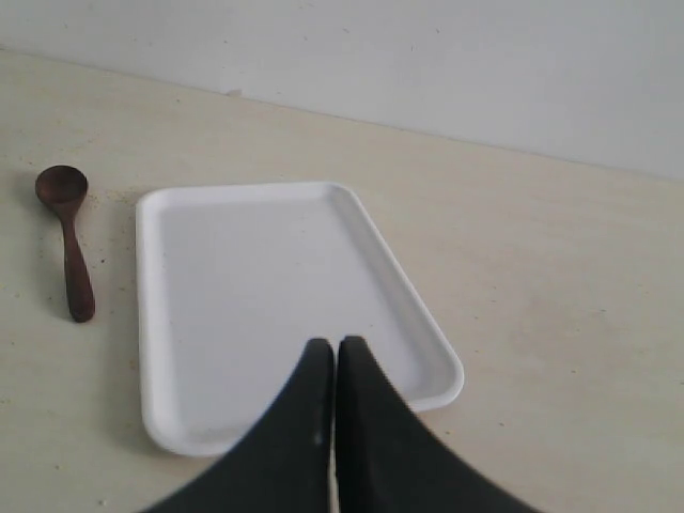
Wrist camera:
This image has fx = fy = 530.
- Tell me if point 323,444 is nearer to the camera than 100 mm.
= Yes
- Compare point 82,408 with point 92,279: which one is closer to the camera?
= point 82,408
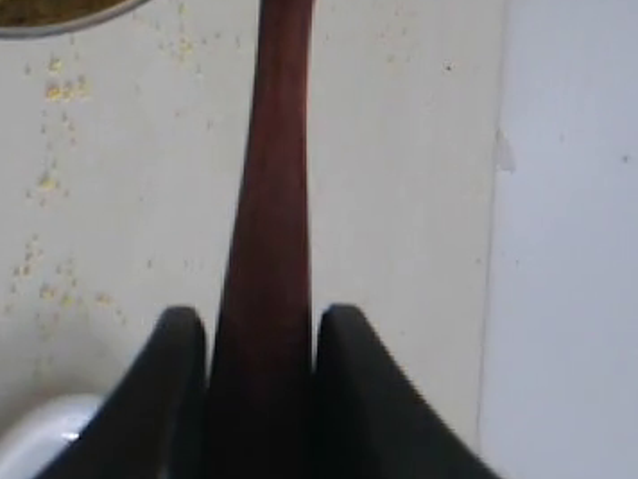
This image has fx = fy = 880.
- Tell me if point 558,36 is nearer to the camera than 900 mm.
= Yes
- Compare point 622,122 with point 138,156: which one is closer to the camera?
= point 138,156
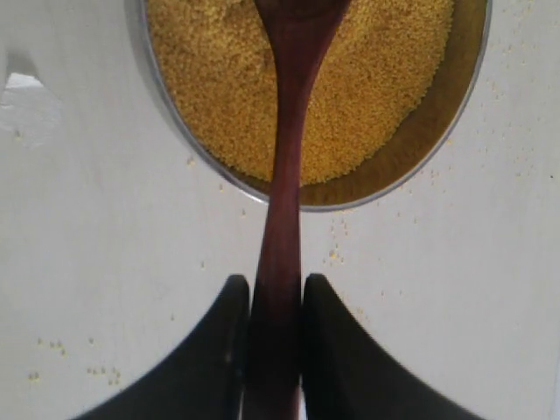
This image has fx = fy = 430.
- Tell me if point 265,68 is nearer to the camera than 200 mm.
= Yes
- Compare point 421,138 with point 519,113: which one is closer to the camera?
= point 421,138
